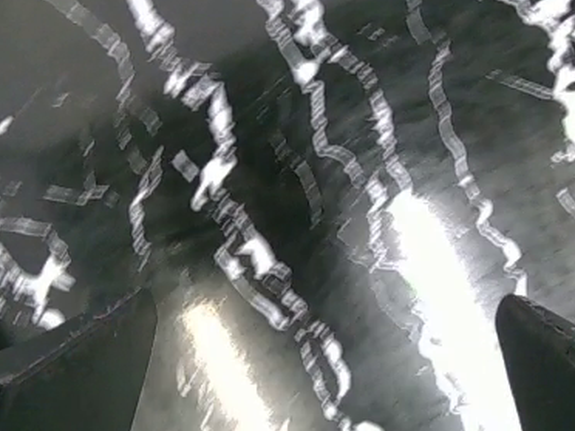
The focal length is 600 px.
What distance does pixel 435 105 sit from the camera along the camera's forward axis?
0.25m

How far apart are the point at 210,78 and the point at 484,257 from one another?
14.0 centimetres

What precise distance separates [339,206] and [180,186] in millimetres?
67

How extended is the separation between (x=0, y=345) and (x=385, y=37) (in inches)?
8.11

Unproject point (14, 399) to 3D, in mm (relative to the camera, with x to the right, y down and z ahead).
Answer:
(-38, 26, 87)

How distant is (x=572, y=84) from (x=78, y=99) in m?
0.21

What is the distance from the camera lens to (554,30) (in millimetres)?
252

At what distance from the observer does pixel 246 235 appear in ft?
0.84

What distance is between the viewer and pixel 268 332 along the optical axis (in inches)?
10.26

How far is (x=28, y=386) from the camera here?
0.298 ft

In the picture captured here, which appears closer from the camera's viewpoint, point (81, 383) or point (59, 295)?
point (81, 383)

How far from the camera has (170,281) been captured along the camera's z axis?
0.26 metres

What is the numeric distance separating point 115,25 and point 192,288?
11.1cm

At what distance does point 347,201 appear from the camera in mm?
256

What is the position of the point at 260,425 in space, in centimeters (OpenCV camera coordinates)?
(-1.2, 9.3, 26.4)

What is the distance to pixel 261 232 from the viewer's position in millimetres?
257

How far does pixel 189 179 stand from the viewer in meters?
0.25

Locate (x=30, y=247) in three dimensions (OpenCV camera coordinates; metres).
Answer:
(-0.106, 0.014, 0.255)

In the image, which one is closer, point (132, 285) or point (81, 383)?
point (81, 383)

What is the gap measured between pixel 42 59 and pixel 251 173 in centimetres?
9.4

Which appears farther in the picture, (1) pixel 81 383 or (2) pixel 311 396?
(2) pixel 311 396
